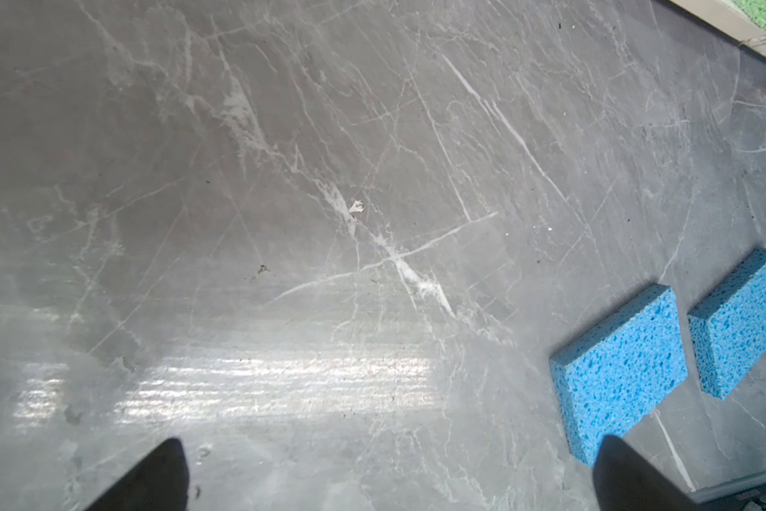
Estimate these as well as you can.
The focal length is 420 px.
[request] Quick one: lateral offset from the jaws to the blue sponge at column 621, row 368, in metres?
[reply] 0.16 m to the right
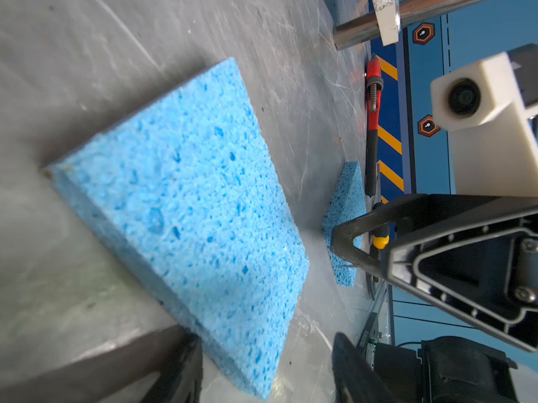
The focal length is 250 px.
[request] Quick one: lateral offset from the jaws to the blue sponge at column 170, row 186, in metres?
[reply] 0.03 m to the left
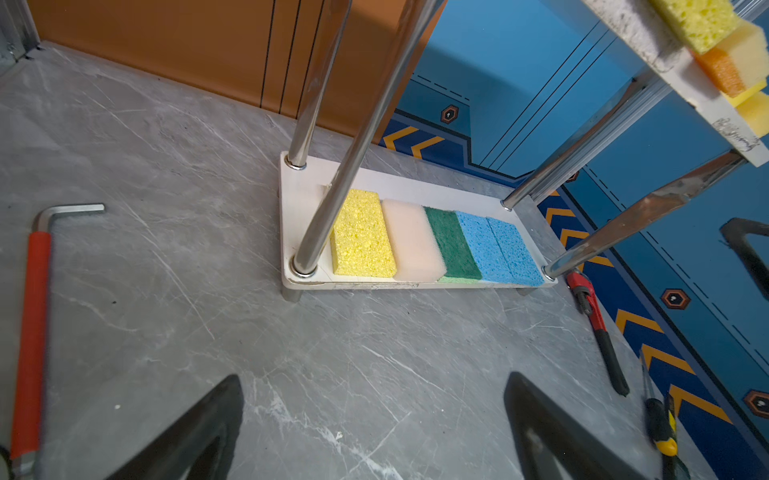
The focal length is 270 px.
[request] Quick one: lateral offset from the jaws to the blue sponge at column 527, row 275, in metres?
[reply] 0.25 m to the right
